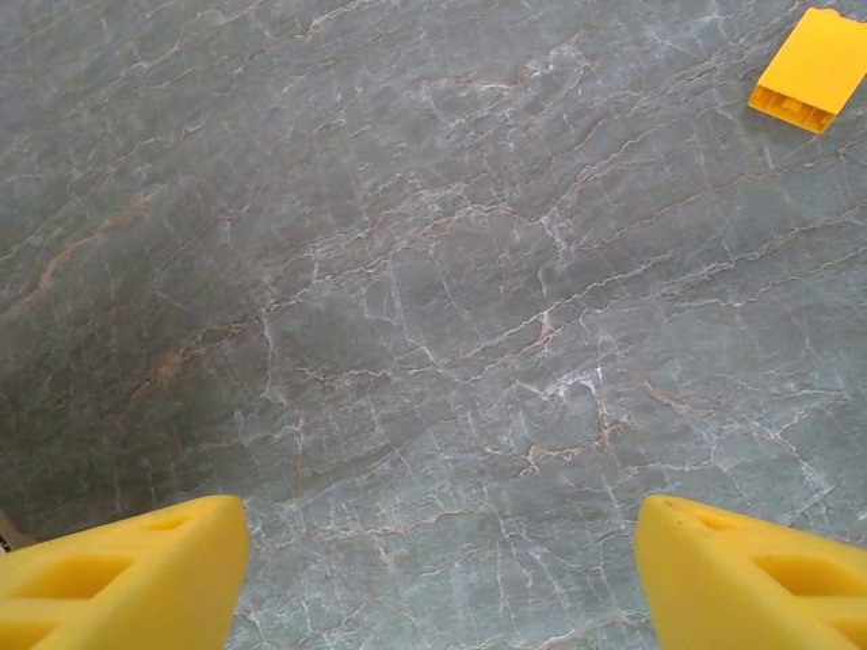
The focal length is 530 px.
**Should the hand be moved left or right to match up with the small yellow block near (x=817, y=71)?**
right

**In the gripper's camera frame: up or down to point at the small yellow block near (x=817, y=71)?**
up

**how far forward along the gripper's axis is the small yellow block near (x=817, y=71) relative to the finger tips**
6.3in

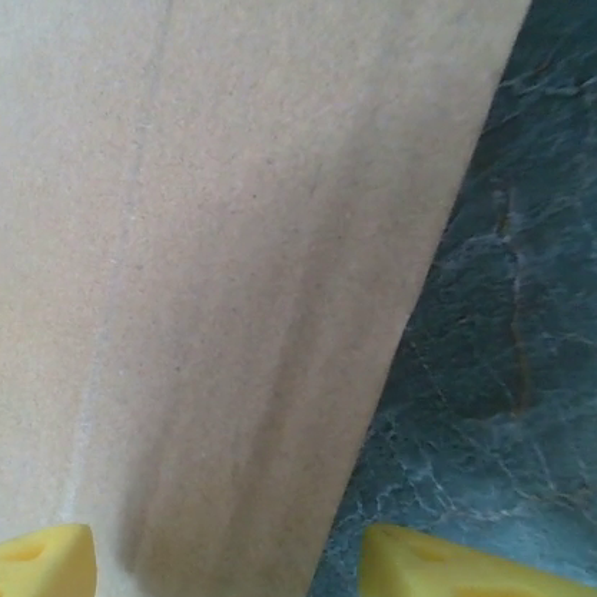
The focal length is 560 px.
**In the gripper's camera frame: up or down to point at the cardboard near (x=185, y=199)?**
up

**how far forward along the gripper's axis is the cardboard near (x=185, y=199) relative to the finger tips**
1.2in

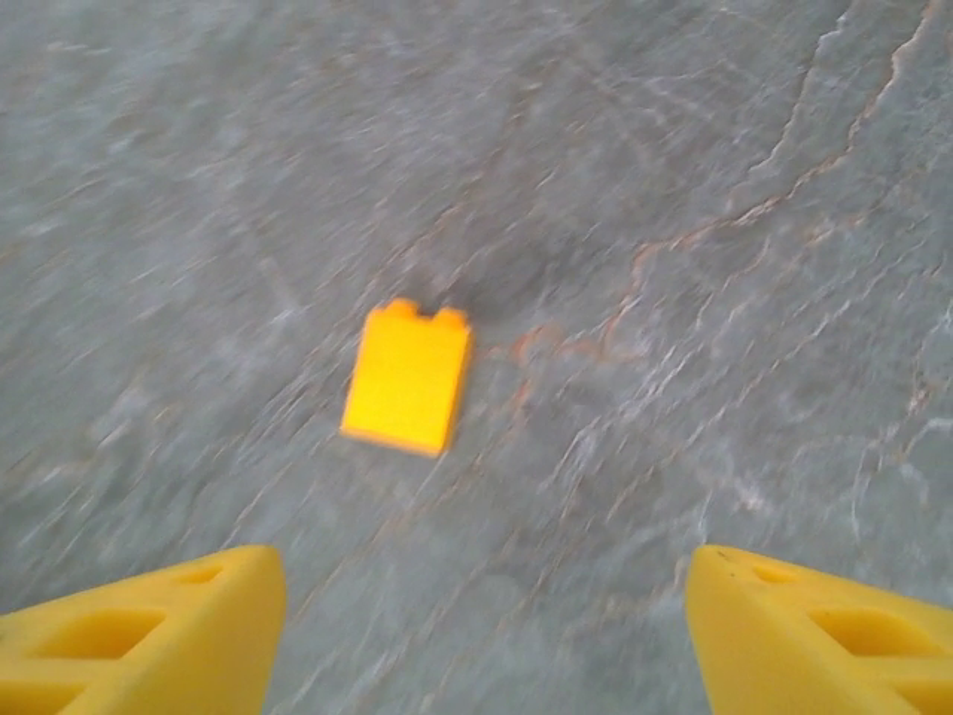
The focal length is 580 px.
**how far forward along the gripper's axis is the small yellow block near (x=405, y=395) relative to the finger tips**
3.3in

